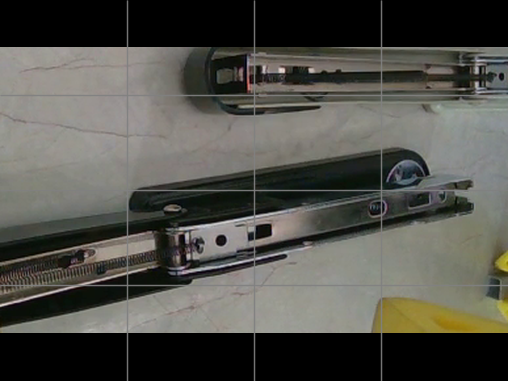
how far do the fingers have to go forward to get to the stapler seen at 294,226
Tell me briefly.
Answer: 8.3 cm more.
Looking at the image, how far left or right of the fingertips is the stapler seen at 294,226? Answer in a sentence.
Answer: That's 4.0 cm right.
